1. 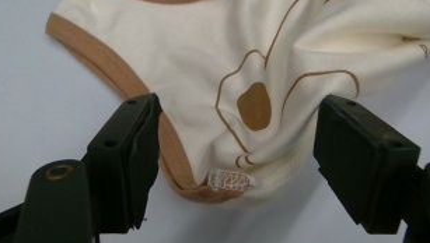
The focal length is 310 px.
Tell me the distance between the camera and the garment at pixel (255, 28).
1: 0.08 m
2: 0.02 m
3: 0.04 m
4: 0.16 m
4
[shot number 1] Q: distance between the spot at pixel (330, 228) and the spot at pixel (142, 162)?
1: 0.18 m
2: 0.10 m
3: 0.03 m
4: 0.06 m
2
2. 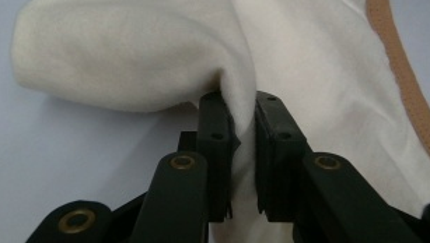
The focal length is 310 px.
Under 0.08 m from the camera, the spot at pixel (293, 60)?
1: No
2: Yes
1
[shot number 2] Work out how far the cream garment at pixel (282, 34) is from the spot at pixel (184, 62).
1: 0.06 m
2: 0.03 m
1
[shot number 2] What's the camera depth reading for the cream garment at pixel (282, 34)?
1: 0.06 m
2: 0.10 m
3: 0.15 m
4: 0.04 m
3
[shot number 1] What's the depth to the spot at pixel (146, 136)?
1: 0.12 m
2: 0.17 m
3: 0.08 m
3
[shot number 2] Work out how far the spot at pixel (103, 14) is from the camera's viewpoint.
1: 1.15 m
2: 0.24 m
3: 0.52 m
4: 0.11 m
4
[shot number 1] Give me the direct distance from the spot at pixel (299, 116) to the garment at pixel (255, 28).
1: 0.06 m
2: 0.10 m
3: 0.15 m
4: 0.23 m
1
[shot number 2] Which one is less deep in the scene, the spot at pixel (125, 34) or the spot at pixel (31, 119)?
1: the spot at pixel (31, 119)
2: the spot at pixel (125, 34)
2
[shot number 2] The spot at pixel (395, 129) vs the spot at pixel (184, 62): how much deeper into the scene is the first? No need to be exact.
0.03 m.
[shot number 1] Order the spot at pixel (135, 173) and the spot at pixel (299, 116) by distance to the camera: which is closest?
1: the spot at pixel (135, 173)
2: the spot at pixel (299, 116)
1
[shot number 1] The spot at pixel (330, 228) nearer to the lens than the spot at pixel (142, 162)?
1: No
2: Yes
1
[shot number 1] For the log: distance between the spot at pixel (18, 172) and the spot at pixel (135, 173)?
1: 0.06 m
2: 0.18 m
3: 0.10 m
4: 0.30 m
3
